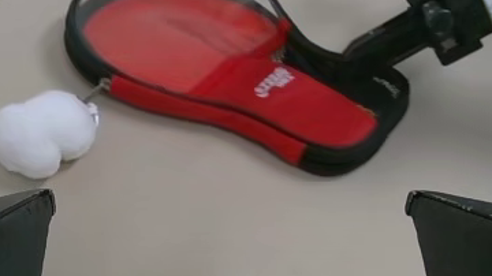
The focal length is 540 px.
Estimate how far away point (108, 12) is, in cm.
42.4
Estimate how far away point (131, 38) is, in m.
0.40
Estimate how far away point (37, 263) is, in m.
0.09
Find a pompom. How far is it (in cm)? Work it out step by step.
Pixel: (44, 131)
Edge pixels: (33, 99), (58, 169)
Size in the image = sqrt((58 - 33)^2 + (169 - 99)^2) = 74 px
Physical size: about 4.2 cm
Distance = focal length * physical size / size in the image = 540 * 4.2 / 74 = 30.6 cm
